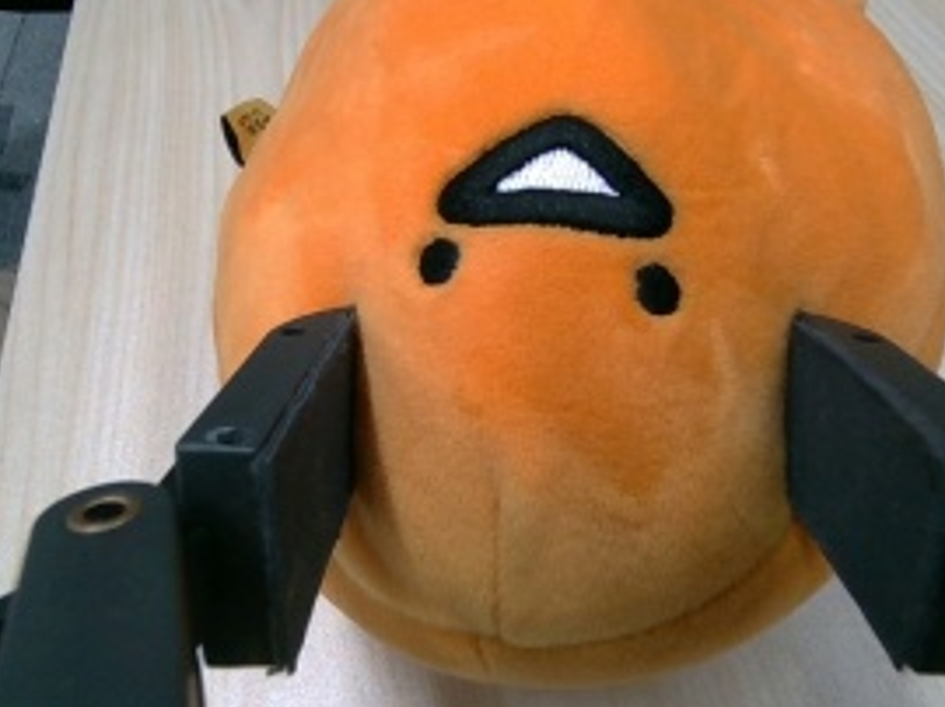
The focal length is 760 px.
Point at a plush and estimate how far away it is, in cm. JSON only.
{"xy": [593, 162], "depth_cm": 8.4}
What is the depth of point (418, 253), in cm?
8.6
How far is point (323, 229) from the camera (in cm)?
9.1
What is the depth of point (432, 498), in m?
0.085
